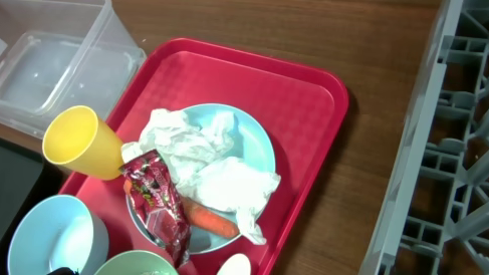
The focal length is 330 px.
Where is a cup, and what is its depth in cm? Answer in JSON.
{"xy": [72, 146], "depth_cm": 40.8}
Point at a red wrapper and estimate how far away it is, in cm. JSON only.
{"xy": [156, 201], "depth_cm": 35.7}
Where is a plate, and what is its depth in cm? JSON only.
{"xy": [251, 150], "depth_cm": 38.2}
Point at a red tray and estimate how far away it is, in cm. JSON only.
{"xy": [193, 72], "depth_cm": 46.5}
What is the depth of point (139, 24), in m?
0.549
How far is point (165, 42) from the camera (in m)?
0.485
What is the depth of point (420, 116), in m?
0.247
